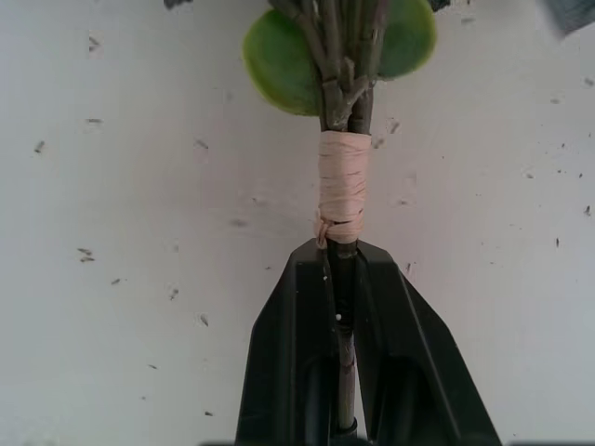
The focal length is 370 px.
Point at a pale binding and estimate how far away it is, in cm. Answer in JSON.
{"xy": [342, 191], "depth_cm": 8.2}
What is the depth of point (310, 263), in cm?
8.1
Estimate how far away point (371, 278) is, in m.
0.077
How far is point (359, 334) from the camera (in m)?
0.080
